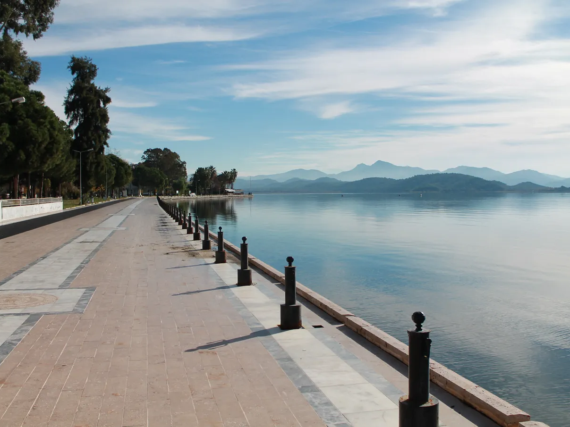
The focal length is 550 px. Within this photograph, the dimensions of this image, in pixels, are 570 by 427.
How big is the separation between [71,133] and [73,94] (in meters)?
6.10

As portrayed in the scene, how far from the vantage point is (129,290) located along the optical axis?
10272 mm

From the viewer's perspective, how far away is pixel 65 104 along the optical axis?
66747mm

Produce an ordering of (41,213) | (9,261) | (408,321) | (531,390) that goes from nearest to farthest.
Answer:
(531,390) → (408,321) → (9,261) → (41,213)

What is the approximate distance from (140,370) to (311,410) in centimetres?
200

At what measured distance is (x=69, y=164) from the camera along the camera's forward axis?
210 feet

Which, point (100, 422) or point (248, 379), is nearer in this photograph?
point (100, 422)

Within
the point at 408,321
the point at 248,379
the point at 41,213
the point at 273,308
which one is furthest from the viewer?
the point at 41,213

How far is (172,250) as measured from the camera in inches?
689

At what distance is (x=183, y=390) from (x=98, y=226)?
85.8 feet

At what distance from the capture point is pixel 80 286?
1066 centimetres

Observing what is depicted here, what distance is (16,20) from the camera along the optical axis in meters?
45.9

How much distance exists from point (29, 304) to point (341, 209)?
223 ft

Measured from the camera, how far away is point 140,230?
88.3 ft

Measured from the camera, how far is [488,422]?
472 centimetres

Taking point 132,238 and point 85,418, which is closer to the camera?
point 85,418

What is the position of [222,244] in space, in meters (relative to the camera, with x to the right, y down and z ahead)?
(-1.68, 0.82, 14.63)

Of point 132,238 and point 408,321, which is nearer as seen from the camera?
point 408,321

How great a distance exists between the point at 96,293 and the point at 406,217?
1804 inches

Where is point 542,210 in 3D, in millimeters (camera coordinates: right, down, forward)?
(33595, -365, 71364)

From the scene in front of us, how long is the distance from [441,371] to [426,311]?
6.69 meters

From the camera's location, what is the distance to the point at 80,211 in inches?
2067

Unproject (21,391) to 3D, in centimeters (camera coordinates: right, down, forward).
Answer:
(-243, 164, 504)
